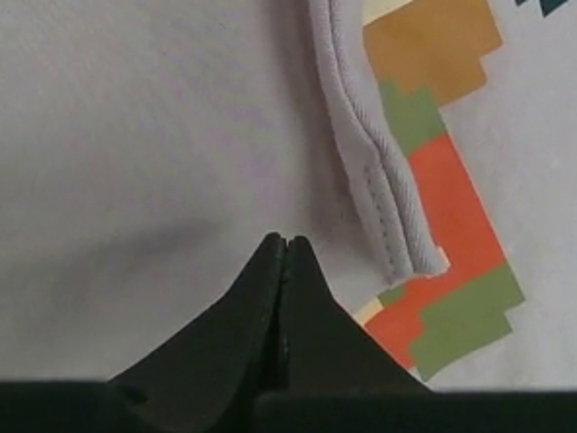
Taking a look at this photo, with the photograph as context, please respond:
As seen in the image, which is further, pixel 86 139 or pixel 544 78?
pixel 544 78

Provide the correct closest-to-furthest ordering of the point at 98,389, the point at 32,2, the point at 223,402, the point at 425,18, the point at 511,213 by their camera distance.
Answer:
the point at 98,389
the point at 223,402
the point at 32,2
the point at 425,18
the point at 511,213

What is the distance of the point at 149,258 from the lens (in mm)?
169

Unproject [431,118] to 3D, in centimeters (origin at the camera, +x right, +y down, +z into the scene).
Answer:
(3.5, -2.4, 18.2)

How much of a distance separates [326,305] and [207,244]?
0.070m

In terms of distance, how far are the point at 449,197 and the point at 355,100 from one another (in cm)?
4.3

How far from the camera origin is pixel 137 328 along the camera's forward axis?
0.175 metres

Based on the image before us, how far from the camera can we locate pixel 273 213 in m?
0.176

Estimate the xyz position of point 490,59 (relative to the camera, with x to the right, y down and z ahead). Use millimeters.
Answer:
(49, -38, 181)

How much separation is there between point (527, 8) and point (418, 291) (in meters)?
0.076

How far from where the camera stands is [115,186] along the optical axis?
6.31 inches

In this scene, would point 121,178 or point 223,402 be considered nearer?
point 223,402

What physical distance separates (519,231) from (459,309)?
2.6 cm

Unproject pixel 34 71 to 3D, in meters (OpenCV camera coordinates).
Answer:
(-0.049, -0.028, 0.146)

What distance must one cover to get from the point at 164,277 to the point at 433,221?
0.068 m

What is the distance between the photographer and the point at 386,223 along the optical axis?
176 mm

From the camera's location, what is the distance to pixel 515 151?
19.3cm

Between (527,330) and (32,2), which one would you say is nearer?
(32,2)

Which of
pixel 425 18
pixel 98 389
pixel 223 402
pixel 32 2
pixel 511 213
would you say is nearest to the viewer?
pixel 98 389

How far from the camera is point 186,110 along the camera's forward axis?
0.522 feet

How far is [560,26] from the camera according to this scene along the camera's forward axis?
185 millimetres

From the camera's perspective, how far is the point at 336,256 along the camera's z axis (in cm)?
18.5

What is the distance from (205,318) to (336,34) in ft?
0.258
